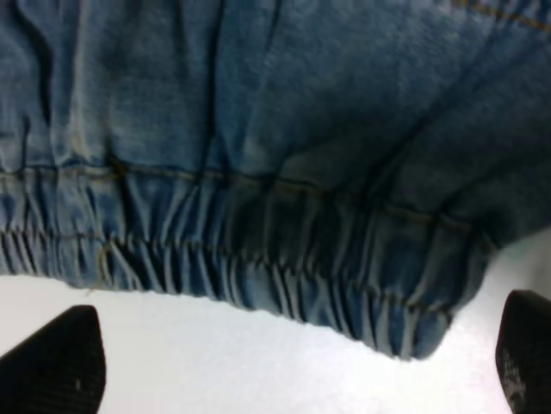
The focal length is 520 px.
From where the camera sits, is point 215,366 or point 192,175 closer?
point 192,175

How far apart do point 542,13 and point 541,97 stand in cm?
1.9

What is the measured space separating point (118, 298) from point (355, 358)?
9.6 cm

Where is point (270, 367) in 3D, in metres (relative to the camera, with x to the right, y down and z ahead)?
(-0.001, 0.055, 0.179)

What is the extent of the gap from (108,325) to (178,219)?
7.3 cm

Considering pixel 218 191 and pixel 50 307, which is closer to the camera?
pixel 218 191

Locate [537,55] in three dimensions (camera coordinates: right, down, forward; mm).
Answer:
(63, -35, 126)

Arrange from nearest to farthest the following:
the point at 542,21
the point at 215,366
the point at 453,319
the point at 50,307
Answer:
the point at 542,21, the point at 453,319, the point at 215,366, the point at 50,307

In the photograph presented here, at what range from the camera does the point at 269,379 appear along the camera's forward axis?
18.0 cm

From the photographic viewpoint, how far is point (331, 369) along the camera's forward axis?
0.169 m

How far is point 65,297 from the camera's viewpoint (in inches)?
8.61

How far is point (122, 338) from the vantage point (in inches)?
8.19

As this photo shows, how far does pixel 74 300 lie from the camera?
0.710 feet

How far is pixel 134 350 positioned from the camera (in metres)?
0.206

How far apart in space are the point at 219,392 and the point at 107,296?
0.193ft

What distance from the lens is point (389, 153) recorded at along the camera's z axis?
14.2 centimetres

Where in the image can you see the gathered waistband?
(258,224)

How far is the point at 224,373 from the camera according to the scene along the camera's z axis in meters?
0.188
